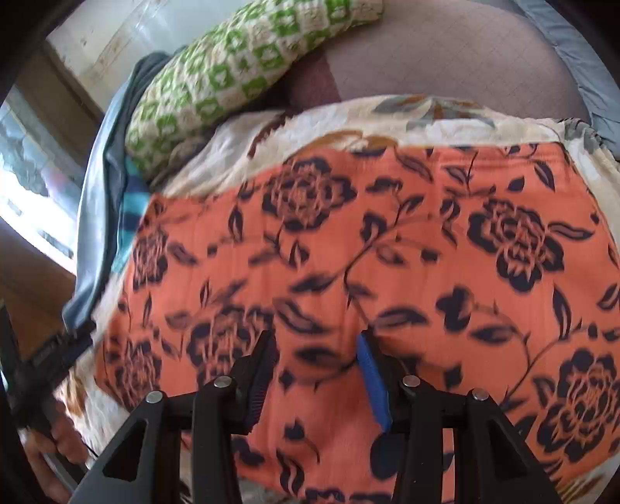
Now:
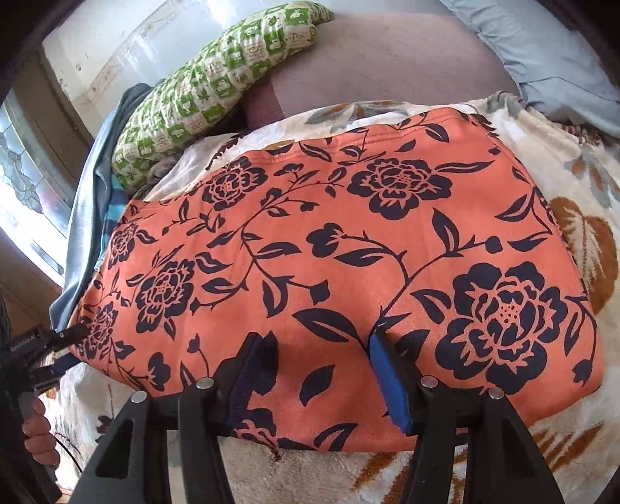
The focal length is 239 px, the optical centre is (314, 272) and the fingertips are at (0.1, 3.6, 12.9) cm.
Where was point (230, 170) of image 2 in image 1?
[299, 171]
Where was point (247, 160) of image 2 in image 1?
[326, 163]
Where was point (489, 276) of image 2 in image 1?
[585, 362]
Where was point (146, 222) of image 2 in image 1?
[179, 229]
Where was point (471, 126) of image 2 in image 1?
[572, 174]
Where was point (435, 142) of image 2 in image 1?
[543, 187]
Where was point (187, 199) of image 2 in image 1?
[238, 206]
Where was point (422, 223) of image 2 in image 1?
[544, 301]
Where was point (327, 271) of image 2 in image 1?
[460, 351]
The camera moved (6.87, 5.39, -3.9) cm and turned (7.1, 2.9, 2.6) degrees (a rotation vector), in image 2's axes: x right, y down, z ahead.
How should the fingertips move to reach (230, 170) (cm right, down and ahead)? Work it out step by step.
Same point in image 1: (299, 171)
Lens distortion: too large to triangulate
Depth ~ 24.0 cm
Right of the camera ~ -9.5 cm
Down from the camera ~ -11.6 cm
From the fingertips = (right, down, depth) - fingertips = (-9.5, -11.6, 24.0) - (0.1, 3.6, 12.9) = (-9.6, -15.2, 11.1) cm
If I closed now, would that point be between the fingertips? no
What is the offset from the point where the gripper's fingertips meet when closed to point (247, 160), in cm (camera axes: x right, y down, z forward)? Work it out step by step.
Same point in image 1: (326, 163)
Lens distortion: too large to triangulate
Depth ~ 23.2 cm
Right of the camera ~ -7.3 cm
Down from the camera ~ -12.2 cm
From the fingertips = (right, down, depth) - fingertips = (-7.3, -12.2, 23.2) - (0.1, 3.6, 12.9) = (-7.4, -15.8, 10.3) cm
If I closed now, would that point be between the fingertips? no
